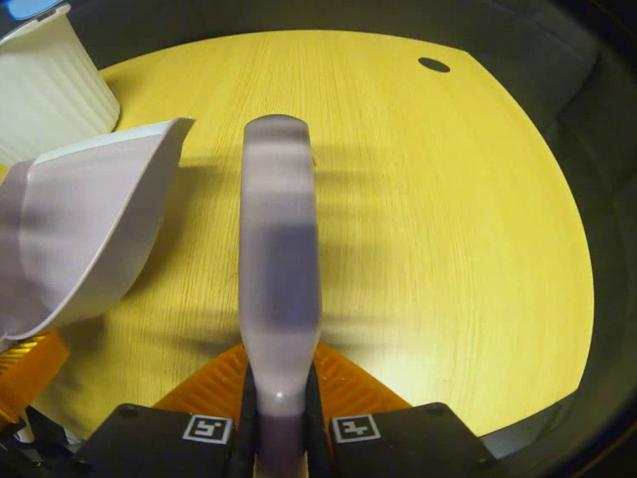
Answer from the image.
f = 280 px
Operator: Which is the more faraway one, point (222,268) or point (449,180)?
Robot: Point (449,180).
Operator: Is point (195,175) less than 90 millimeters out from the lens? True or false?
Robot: False.
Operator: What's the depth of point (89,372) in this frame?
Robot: 142 millimeters.
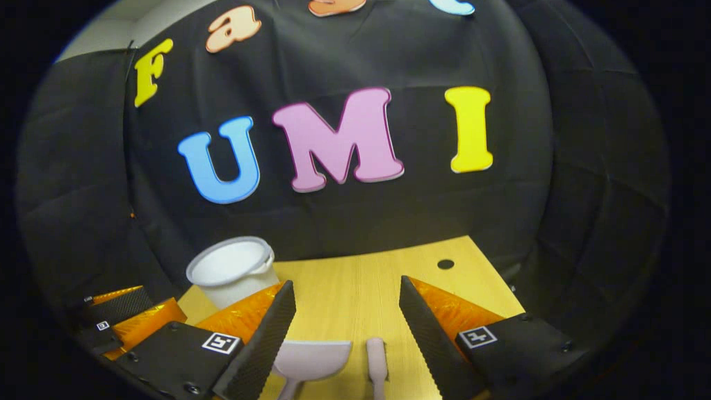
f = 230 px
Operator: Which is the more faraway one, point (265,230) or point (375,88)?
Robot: Point (265,230).
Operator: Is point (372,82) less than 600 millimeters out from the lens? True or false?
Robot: True.
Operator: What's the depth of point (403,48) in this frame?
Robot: 343 millimeters.
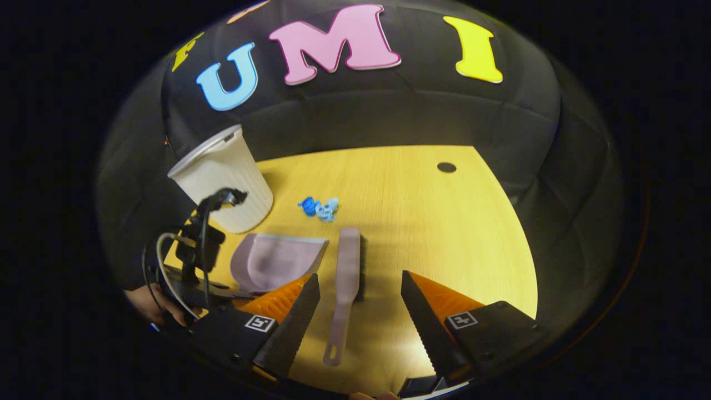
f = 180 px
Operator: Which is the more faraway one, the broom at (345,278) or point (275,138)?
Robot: Point (275,138).
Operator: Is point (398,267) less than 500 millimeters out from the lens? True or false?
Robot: True.
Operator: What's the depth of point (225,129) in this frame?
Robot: 525 millimeters.
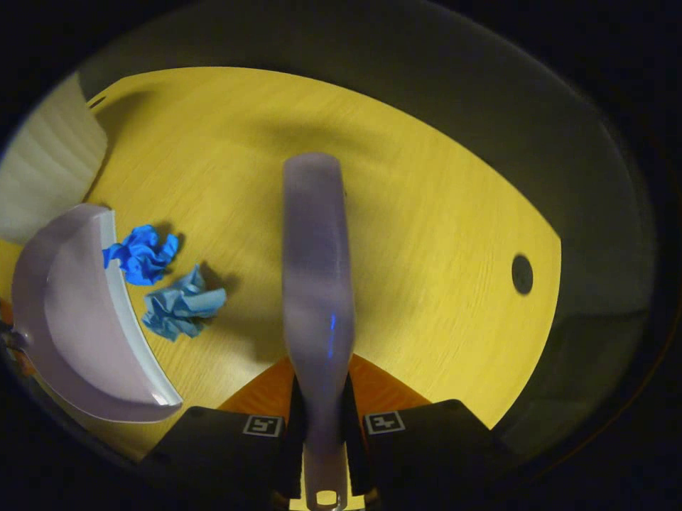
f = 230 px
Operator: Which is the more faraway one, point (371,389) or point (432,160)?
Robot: Point (432,160).
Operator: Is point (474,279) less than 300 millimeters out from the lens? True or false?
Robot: True.
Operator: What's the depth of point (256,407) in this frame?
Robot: 69 millimeters.
